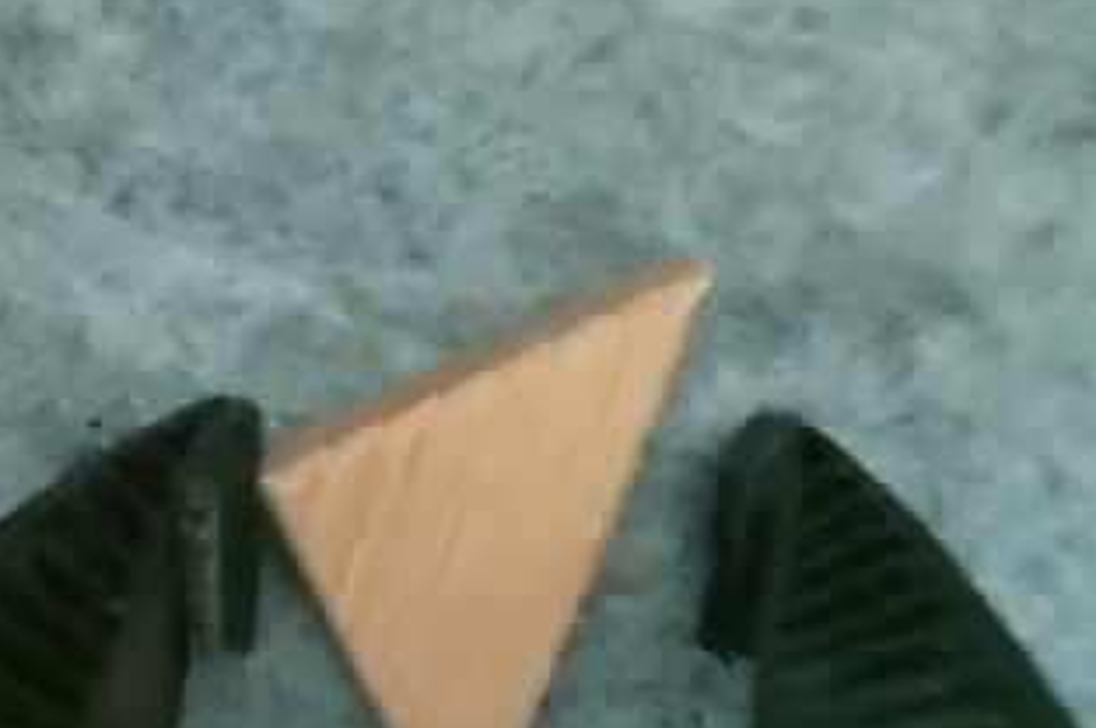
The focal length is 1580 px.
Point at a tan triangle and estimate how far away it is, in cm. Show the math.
Position in the image: (446, 512)
Edge pixels: (281, 445), (592, 571)
Size in the image = √((592 − 281)² + (571 − 445)²) = 336 px
Actual size ≈ 2.2 cm
Distance = focal length × actual size / size in the image = 1580 × 2.2 / 336 = 10.3 cm
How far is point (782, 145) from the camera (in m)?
0.107
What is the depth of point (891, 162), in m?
0.107
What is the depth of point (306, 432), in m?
0.110
